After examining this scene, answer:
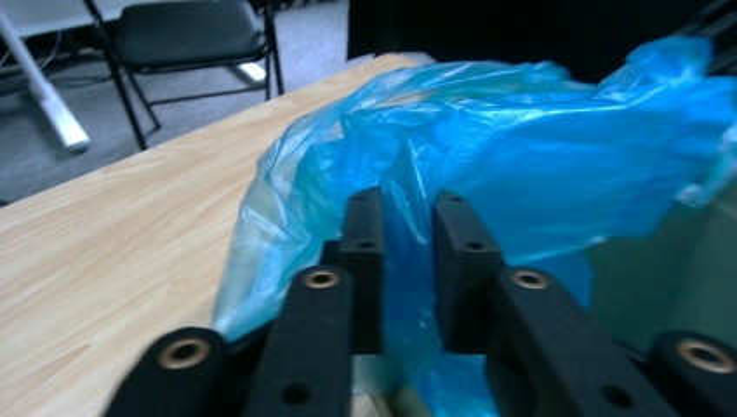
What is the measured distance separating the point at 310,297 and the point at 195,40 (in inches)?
44.75

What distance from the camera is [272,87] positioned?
4.827 feet

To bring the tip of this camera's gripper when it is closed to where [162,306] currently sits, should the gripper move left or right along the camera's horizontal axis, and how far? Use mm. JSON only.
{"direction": "left", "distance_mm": 178}

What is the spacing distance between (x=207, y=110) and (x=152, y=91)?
273mm

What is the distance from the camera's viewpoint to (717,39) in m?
0.20

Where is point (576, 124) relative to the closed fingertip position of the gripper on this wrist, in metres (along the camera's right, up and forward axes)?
(0.064, 0.038, 0.020)

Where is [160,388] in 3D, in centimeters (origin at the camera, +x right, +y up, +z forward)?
(-2.7, -2.4, 5.0)

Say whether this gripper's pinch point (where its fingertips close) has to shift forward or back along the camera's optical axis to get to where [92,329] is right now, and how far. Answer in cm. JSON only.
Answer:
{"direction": "forward", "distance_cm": 17.7}

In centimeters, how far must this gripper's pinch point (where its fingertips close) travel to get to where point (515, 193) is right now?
4.6

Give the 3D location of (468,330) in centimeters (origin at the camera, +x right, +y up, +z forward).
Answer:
(2.1, -2.6, 8.0)

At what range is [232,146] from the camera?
1.488ft

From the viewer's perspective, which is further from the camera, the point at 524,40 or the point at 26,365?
the point at 524,40

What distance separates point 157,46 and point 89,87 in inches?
35.24

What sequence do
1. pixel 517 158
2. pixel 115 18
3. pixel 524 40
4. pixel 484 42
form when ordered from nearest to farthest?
1. pixel 517 158
2. pixel 524 40
3. pixel 484 42
4. pixel 115 18

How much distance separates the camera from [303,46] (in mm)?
1975

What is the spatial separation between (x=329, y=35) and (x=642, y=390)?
227.7 centimetres

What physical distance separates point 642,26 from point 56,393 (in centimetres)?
134.8

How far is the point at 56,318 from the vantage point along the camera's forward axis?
294mm

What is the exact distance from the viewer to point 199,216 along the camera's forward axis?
1.232ft

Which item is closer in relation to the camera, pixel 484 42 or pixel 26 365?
pixel 26 365

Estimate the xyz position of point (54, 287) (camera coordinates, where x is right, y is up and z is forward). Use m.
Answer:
(-0.261, -0.065, 0.311)

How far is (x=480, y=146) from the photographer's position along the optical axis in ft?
0.42

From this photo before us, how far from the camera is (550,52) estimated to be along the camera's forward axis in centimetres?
119.2

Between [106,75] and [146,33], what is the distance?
86.0cm

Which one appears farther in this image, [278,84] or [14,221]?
[278,84]

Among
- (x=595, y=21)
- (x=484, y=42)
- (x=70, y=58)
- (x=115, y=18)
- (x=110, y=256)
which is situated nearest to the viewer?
(x=110, y=256)

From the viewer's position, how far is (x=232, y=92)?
55.36 inches
